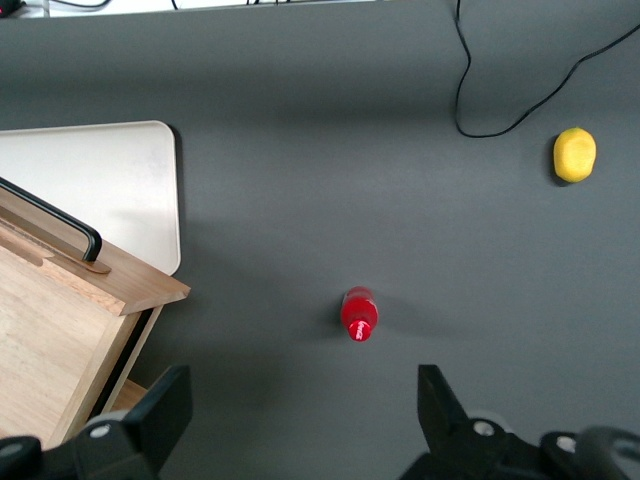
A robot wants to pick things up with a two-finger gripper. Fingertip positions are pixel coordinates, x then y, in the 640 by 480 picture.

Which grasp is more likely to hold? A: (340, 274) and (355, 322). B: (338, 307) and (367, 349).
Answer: B

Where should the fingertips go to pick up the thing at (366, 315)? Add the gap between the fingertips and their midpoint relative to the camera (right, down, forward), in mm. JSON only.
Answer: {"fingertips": [[334, 335], [386, 312]], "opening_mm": 72, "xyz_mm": [45, 105, 486]}

